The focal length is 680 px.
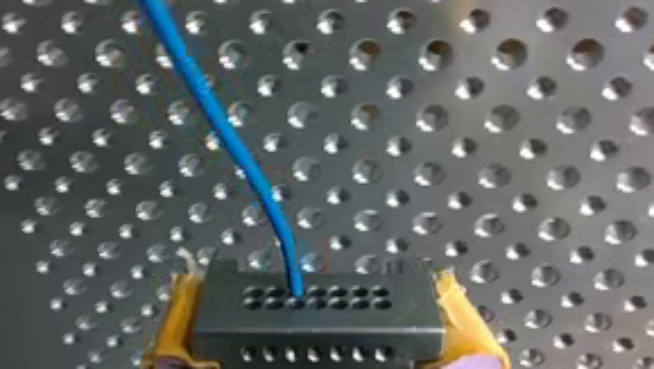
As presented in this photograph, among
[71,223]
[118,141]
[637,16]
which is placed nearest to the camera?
[637,16]

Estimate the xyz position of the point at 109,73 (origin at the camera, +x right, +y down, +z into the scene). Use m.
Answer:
(-0.069, -0.035, 0.217)

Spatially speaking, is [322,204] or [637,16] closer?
[637,16]

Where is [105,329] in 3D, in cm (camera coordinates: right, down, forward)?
(-9.4, 6.1, 28.5)

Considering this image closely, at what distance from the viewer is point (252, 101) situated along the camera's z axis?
0.215 meters

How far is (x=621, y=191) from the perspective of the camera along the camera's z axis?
0.213m

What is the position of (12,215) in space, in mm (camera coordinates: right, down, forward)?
(-120, 12, 257)

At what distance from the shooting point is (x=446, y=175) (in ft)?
0.720

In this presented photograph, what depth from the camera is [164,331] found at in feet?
0.383

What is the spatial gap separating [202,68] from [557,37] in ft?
0.341

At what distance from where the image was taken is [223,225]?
24.5 centimetres

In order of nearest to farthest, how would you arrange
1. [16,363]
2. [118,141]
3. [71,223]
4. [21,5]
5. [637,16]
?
[637,16], [21,5], [118,141], [71,223], [16,363]

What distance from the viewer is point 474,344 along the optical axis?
11.3 centimetres

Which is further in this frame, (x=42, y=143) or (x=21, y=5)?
(x=42, y=143)

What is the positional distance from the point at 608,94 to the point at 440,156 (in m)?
0.051

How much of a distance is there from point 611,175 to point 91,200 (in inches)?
6.96

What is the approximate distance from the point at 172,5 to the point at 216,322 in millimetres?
121

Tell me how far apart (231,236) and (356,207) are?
0.165ft

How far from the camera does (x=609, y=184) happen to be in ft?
0.698

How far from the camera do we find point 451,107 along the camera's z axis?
0.676 feet

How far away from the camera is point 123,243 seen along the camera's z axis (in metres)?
0.256

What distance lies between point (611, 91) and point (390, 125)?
64mm
